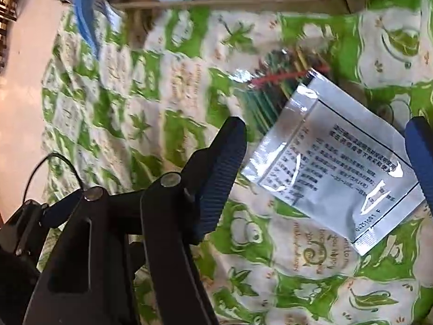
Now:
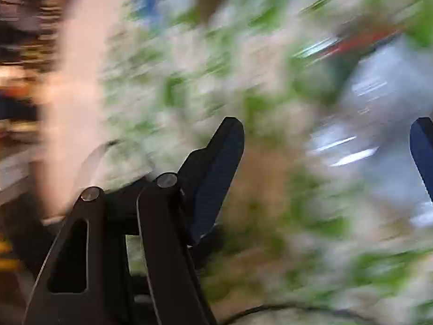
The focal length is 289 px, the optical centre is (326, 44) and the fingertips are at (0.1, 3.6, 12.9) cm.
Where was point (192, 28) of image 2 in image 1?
[124, 47]
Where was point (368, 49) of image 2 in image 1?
[290, 77]
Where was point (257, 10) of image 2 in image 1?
[183, 34]
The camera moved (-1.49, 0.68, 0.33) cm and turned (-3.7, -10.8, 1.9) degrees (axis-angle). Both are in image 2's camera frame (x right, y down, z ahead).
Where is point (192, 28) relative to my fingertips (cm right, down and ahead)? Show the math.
In image 1: (124, 47)
Lens distortion: too large to triangulate
Depth ≈ 22.2 cm
Right of the camera ≈ -11.1 cm
Down from the camera ≈ -1.3 cm
Offset = (right, down, depth) - fingertips = (-11.1, -1.3, 22.2) - (0.1, 3.6, 12.9) = (-11.2, -4.9, 9.3) cm
Between the fingers? no
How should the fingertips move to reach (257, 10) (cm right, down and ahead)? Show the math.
In image 1: (183, 34)
Lens distortion: too large to triangulate
Depth ≈ 18.8 cm
Right of the camera = (x - centre x) × depth / focal length = (257 - 326) × 18.8 / 289 = -4.5 cm
Down from the camera = (y - centre y) × depth / focal length = (10 - 44) × 18.8 / 289 = -2.2 cm
Offset = (right, down, depth) - fingertips = (-4.5, -2.2, 18.8) - (0.1, 3.6, 12.9) = (-4.6, -5.8, 5.9) cm
Between the fingers? no
